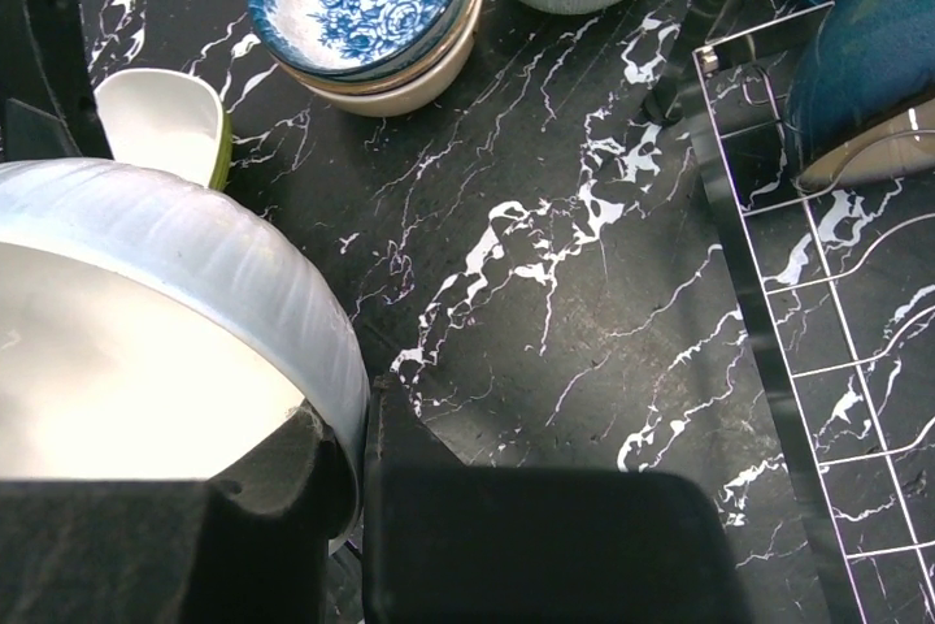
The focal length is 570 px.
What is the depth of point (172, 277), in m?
0.084
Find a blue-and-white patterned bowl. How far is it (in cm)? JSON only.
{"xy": [348, 39], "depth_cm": 30.6}
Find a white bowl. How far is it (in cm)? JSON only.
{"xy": [401, 100], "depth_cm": 29.6}
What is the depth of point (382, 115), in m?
0.314
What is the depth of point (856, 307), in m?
0.282
